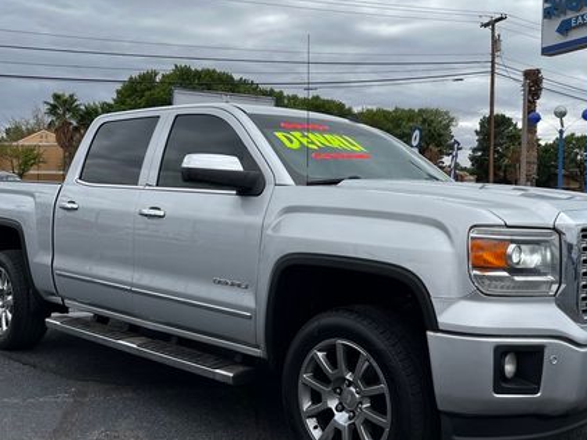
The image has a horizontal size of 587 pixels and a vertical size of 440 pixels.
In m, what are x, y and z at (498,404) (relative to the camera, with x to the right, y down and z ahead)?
(0.87, 0.78, 3.00)

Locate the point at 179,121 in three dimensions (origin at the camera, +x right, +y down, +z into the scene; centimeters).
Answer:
(-77, -67, 486)

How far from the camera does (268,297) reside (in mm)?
3841

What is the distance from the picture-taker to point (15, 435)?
4302 millimetres

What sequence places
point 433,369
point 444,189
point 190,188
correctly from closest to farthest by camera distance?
point 433,369 < point 444,189 < point 190,188

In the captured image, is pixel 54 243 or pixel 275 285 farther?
pixel 54 243

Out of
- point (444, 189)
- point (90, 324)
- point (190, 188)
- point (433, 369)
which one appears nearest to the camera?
point (433, 369)

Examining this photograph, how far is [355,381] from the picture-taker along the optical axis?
11.4 feet

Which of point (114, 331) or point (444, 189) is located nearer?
point (444, 189)

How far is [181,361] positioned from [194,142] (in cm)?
142

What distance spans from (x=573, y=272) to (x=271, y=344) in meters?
1.65

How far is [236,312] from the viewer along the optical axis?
4.04 metres

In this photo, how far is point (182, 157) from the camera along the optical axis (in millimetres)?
4733

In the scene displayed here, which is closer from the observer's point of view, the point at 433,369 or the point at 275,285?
the point at 433,369

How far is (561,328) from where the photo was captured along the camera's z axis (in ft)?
9.85

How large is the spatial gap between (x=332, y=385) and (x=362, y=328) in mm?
404

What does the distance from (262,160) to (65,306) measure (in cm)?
245

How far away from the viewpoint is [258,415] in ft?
15.4

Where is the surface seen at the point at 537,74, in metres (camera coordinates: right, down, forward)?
(12.93, -7.72, 37.03)

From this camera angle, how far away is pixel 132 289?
4.77m

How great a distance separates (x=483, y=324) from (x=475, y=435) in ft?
1.66

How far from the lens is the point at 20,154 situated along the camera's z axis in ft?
207

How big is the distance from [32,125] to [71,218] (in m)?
78.8
